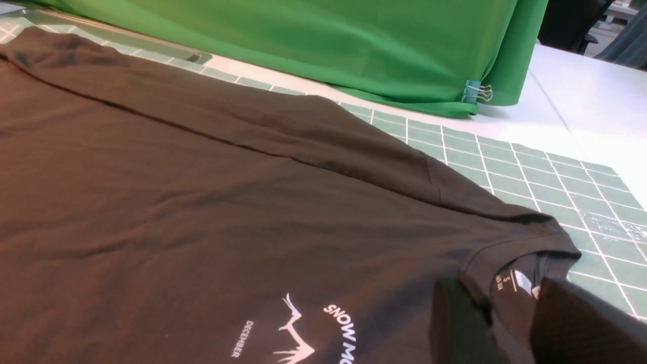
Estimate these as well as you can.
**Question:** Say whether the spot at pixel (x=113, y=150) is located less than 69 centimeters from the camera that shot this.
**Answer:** yes

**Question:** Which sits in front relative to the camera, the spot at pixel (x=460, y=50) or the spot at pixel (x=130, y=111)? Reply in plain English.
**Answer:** It's the spot at pixel (x=130, y=111).

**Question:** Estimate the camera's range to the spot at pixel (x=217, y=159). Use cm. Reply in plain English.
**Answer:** The depth is 44.5 centimeters.

